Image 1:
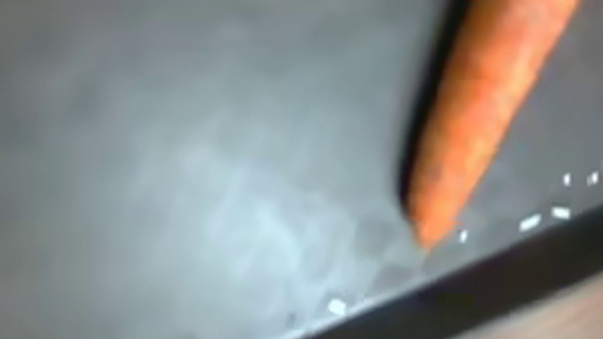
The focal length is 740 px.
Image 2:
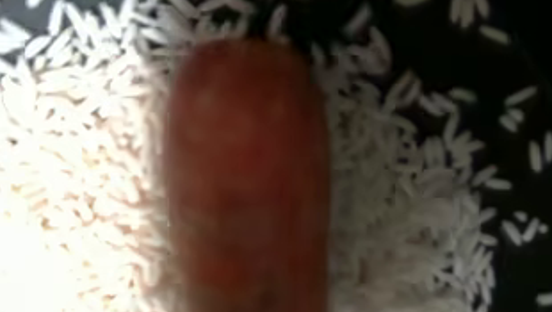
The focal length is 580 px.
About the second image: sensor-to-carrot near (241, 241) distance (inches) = 3.4
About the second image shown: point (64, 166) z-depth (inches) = 4.3
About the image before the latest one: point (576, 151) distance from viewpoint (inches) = 8.5
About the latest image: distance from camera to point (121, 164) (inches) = 4.4
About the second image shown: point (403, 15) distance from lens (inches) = 4.2
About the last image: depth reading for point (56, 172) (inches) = 4.3
